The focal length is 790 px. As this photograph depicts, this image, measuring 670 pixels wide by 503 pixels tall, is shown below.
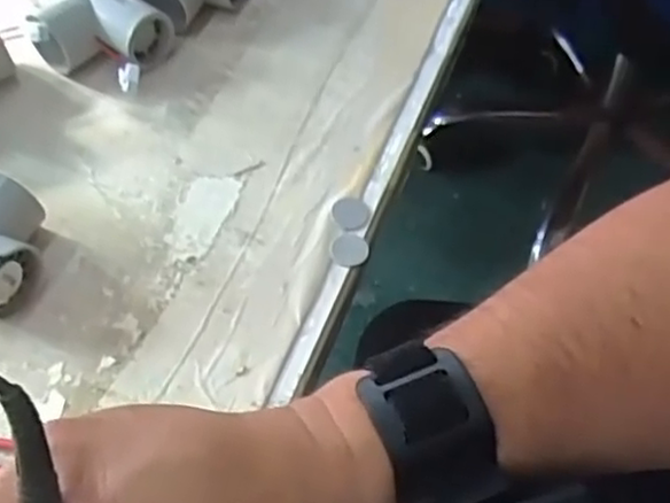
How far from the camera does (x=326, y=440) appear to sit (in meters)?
0.239

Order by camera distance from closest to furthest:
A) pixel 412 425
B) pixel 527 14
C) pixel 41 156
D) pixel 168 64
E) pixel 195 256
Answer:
pixel 412 425
pixel 195 256
pixel 41 156
pixel 168 64
pixel 527 14

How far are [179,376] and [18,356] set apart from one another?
2.76 inches

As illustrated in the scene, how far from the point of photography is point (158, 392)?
323 millimetres

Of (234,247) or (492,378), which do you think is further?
(234,247)

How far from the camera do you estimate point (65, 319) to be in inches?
13.59

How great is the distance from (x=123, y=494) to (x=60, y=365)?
13.9 centimetres

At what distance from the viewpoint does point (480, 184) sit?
4.535 ft

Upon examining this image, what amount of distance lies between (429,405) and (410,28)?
281mm

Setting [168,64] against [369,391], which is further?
[168,64]

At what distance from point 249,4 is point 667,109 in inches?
38.39

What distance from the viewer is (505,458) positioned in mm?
254

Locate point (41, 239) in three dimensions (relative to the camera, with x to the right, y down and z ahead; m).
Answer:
(-0.137, -0.006, 0.372)

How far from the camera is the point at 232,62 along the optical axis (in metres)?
0.450

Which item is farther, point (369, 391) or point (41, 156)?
point (41, 156)

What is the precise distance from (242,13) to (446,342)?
291 mm

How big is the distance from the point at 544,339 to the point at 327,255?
13.4 centimetres

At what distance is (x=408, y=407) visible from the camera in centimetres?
24.3

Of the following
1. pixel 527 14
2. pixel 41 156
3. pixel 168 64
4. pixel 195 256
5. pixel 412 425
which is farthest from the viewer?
pixel 527 14

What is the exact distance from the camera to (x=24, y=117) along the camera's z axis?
41.9 cm

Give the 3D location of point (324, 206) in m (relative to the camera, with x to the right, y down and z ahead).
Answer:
(-0.005, -0.022, 0.379)

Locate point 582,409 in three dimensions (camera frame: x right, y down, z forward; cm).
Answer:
(7.9, 5.1, 25.1)

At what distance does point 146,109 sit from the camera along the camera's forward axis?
1.393ft
